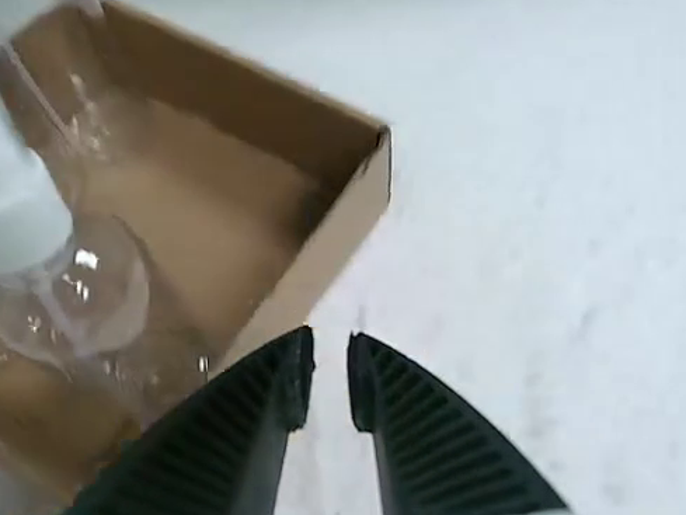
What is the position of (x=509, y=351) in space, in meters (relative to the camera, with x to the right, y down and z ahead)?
(0.063, 0.036, 0.239)

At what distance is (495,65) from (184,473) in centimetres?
27.5

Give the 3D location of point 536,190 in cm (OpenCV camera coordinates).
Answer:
(8.5, -3.0, 27.6)

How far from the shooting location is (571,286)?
0.251 meters

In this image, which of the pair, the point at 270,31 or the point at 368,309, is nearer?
the point at 368,309

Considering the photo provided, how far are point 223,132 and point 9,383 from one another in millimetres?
138

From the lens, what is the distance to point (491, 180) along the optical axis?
0.280 meters

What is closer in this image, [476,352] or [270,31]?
[476,352]

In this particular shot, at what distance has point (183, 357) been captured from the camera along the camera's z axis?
241mm

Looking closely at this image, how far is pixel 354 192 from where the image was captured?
228 mm

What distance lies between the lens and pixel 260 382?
0.119 meters

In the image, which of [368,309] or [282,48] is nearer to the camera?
[368,309]

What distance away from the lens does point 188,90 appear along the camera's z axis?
283mm

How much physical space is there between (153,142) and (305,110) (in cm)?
9.0

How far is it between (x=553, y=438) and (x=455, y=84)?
0.570 ft

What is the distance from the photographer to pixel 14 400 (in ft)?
0.795

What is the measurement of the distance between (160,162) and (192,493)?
0.740ft

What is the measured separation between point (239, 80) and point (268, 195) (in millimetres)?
50

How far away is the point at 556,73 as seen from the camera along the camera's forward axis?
0.311 m

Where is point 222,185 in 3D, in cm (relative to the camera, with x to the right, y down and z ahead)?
(-5.4, -3.2, 28.3)

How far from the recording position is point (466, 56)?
319mm
